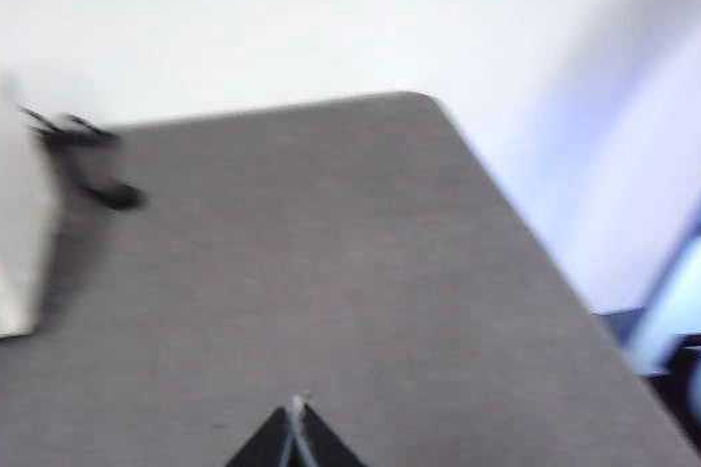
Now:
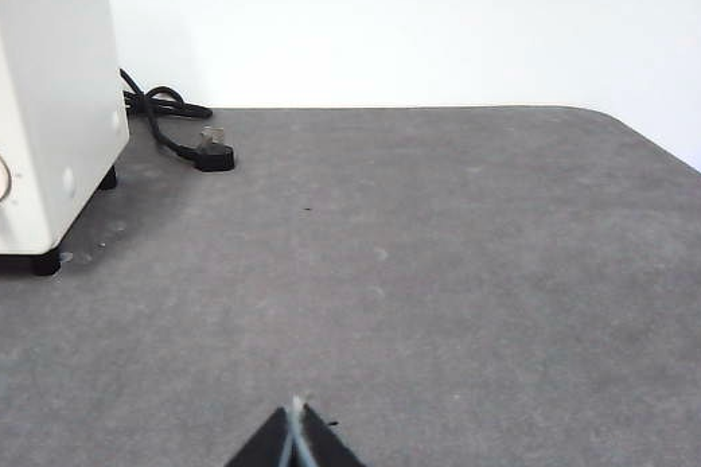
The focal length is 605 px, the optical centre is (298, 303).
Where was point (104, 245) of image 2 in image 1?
[54, 302]
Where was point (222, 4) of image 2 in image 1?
[105, 43]
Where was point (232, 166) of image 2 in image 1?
[142, 203]
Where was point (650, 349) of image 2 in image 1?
[413, 349]
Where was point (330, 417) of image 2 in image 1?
[223, 427]
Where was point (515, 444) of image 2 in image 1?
hidden
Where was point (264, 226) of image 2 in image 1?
[169, 268]
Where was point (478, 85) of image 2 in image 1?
[331, 84]
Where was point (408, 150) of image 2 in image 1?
[275, 165]
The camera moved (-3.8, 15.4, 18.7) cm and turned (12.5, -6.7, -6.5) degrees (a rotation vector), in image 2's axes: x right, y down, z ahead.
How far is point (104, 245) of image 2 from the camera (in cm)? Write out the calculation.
In image 1: (54, 302)
Lens distortion: small
With the camera's turn undone = (54, 302) rotated by (-12.5, 6.7, 6.5) degrees = (124, 410)
Shift in y = 410 - 245 = 165 px
Pixels from centre = 410 - 303 = 107 px
Depth = (focal length · move down - pixels from centre · move ahead) / shift = (605 · 15.4 - 107 · 18.7) / 165 = (9317 - 2000.9) / 165 = 7316.1 / 165 = 44.3 cm
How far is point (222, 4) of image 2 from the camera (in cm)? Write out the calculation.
In image 1: (105, 43)
Lens distortion: small
With the camera's turn undone = (105, 43) rotated by (-12.5, 6.7, 6.5) degrees = (211, 178)
Shift in y = 178 - 4 = 174 px
Pixels from centre = 178 - 303 = -125 px
Depth = (focal length · move down - pixels from centre · move ahead) / shift = (605 · 15.4 - (-125) · 18.7) / 174 = (9317 - (-2337.5)) / 174 = 11654.5 / 174 = 67.0 cm
